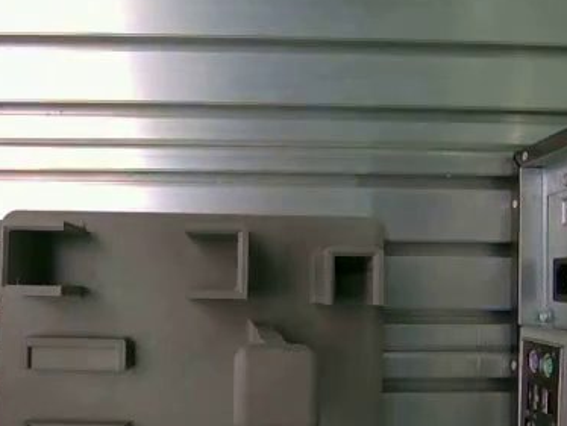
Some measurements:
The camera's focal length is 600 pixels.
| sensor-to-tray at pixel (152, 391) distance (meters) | 0.328 |
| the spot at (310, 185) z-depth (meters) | 0.355 |
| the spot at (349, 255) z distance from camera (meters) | 0.308 |
